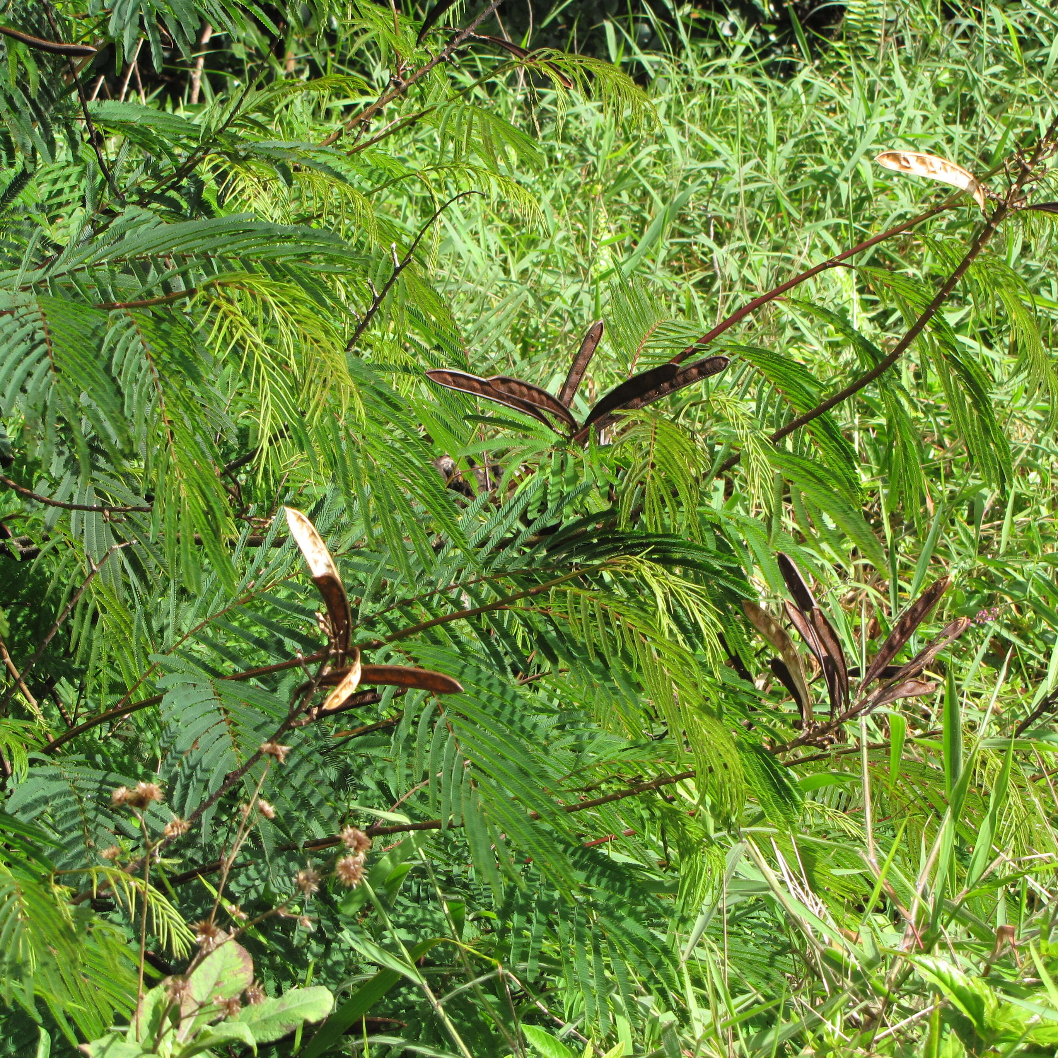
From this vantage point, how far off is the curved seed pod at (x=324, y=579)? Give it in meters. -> 0.965
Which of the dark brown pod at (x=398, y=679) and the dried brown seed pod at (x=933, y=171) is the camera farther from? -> dried brown seed pod
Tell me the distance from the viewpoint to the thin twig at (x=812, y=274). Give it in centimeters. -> 118.1
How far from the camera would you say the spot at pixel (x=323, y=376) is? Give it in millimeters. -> 1006
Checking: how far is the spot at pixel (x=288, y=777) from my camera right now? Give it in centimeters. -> 113.6
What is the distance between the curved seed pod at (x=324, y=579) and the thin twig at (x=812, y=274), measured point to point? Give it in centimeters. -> 41.7
